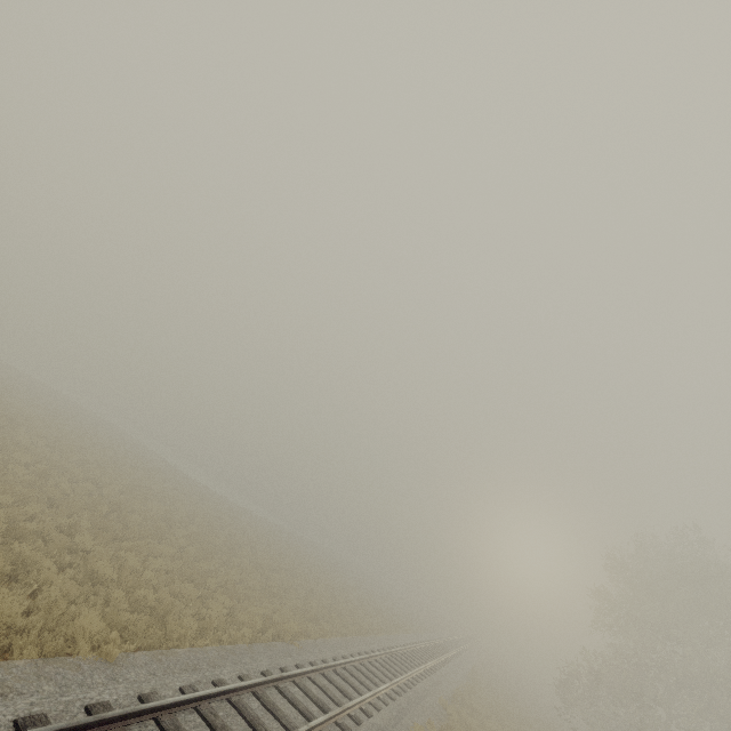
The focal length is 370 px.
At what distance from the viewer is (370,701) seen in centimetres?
1234

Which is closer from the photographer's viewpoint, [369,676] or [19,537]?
[19,537]

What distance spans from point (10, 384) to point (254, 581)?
29343 millimetres

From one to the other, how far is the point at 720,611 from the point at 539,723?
15324 mm

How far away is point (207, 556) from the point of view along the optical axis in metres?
18.2

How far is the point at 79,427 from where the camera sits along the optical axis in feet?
102

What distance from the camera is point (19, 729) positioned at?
190 inches

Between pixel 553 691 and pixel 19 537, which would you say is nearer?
pixel 19 537

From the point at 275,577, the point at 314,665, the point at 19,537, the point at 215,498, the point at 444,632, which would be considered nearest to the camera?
the point at 19,537

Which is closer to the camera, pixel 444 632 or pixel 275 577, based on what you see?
pixel 275 577

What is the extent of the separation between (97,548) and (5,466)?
6079mm

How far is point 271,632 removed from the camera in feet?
44.5

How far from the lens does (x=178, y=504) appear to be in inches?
981

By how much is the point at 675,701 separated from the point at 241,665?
113 ft

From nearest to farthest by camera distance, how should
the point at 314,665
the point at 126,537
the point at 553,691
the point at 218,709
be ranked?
the point at 218,709 → the point at 314,665 → the point at 126,537 → the point at 553,691

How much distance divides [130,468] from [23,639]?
75.2 feet

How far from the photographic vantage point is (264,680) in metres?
9.22
